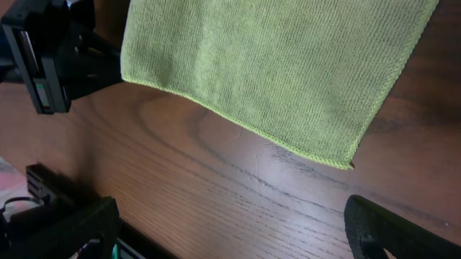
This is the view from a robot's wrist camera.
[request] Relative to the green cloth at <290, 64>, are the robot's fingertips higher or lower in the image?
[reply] Lower
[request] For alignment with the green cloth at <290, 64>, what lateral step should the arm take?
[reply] Right by 4 centimeters
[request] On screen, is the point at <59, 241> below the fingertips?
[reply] Yes
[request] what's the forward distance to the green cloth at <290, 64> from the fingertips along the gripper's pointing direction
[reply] Around 10 centimeters
